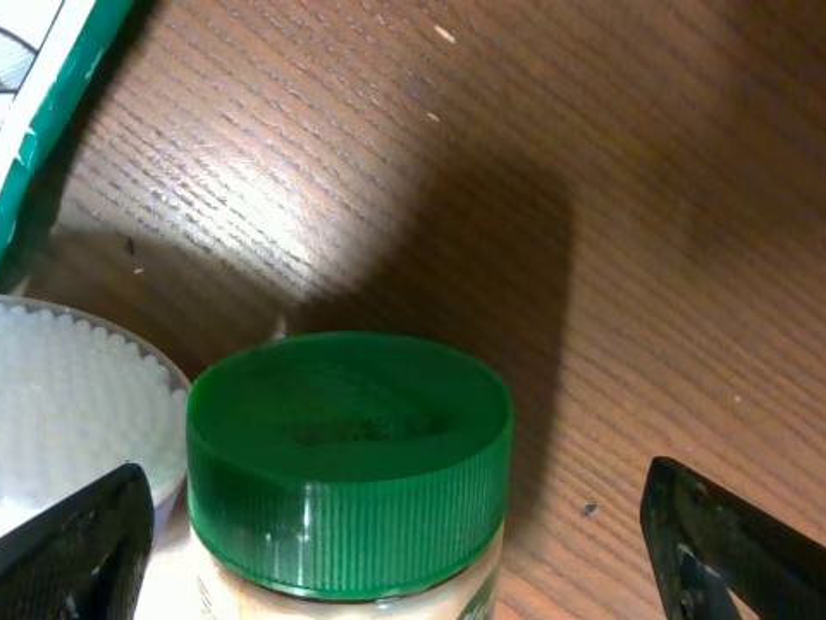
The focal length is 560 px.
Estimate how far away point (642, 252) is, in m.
0.14
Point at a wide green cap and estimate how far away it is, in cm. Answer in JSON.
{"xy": [348, 424], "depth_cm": 10.3}
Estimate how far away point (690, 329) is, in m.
0.14
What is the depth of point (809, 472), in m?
0.15
